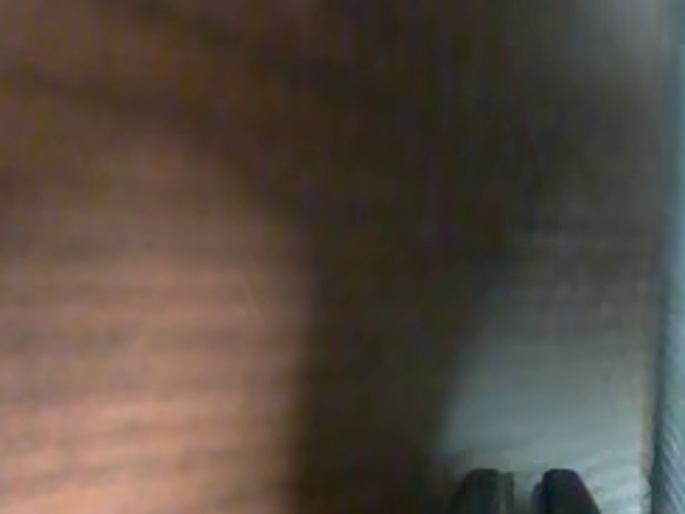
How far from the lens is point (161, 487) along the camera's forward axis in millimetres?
139

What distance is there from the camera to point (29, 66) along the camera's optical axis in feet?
0.376

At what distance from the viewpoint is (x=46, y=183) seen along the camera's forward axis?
0.391ft

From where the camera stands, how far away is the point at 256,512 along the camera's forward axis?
6.05 inches

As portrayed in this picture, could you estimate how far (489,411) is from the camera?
0.198 metres

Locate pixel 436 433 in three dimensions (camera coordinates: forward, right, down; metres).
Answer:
(0.184, 0.019, 0.035)

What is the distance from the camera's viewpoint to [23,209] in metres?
0.118

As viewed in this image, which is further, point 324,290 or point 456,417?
point 456,417

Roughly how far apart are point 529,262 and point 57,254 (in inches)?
4.29

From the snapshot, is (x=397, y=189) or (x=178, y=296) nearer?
(x=178, y=296)

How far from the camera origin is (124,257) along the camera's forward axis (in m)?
0.129

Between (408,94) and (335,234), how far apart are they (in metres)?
0.029

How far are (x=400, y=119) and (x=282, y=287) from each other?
0.122 feet

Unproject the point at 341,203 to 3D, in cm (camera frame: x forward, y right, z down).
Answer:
(15.5, 0.0, -0.9)

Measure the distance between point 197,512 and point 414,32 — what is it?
8.6cm

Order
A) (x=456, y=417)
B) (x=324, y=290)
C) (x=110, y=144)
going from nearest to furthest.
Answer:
(x=110, y=144)
(x=324, y=290)
(x=456, y=417)

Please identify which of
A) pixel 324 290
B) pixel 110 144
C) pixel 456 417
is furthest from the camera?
pixel 456 417

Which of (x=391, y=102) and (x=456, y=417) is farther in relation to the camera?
(x=456, y=417)

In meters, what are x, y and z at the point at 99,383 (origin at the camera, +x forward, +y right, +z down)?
(0.129, -0.031, 0.016)

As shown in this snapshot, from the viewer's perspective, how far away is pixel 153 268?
13.2cm

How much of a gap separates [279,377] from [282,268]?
0.70 inches

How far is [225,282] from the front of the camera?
142 millimetres

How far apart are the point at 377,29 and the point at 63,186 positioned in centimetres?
6.0
